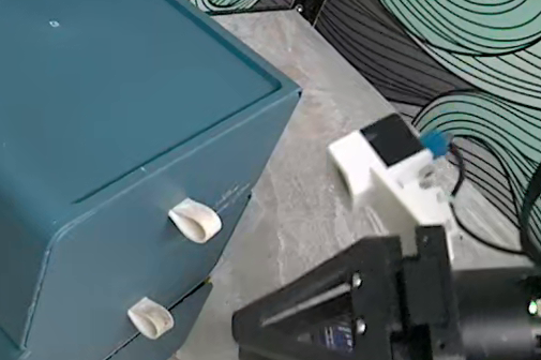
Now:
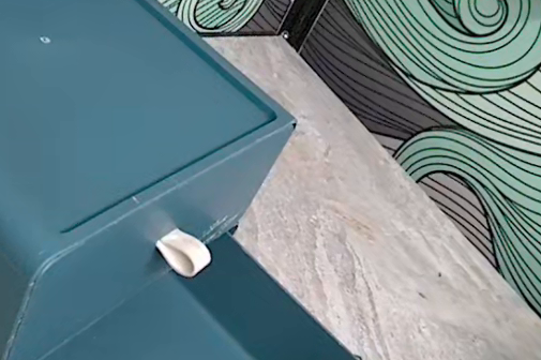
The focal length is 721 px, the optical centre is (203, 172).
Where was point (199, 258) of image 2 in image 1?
[211, 226]
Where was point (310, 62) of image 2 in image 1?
[324, 34]
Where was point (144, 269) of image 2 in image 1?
[157, 238]
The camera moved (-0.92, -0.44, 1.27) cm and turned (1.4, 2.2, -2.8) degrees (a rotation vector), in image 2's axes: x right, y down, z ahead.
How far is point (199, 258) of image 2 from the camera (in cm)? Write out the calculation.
Same point in image 1: (211, 226)
Lens distortion: small, but non-square pixels can throw off triangulation
Depth ≈ 33.0 cm
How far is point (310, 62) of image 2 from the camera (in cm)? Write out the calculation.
Same point in image 1: (324, 34)
Lens distortion: small, but non-square pixels can throw off triangulation
Depth ≈ 95.8 cm
